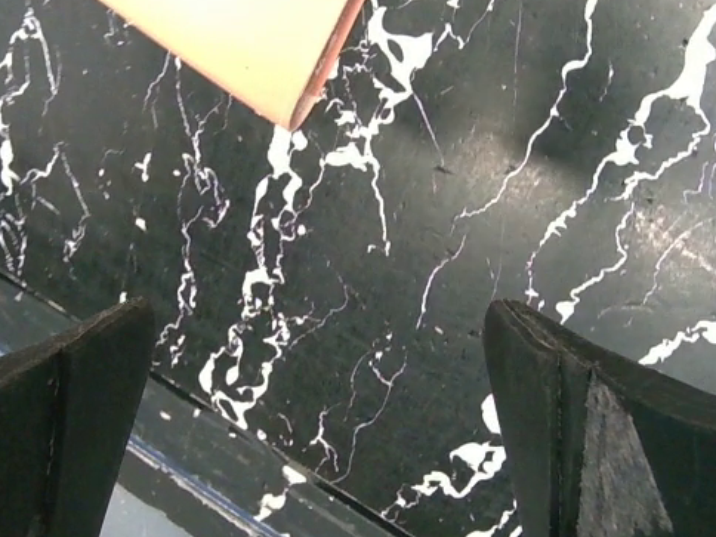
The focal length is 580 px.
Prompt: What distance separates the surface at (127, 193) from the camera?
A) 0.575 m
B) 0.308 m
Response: B

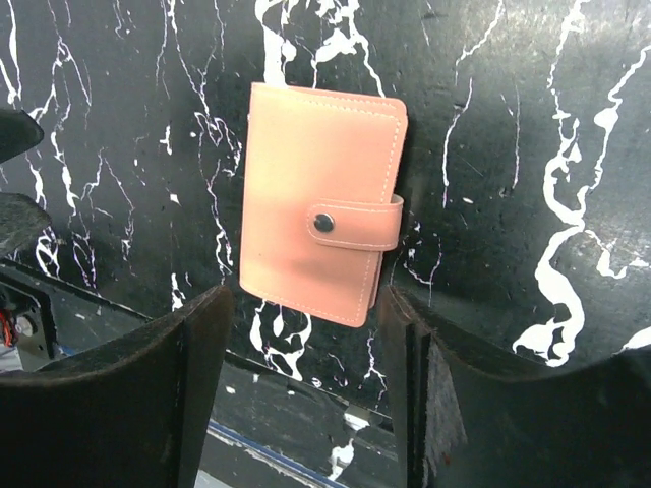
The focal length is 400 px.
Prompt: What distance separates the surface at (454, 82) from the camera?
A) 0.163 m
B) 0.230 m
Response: A

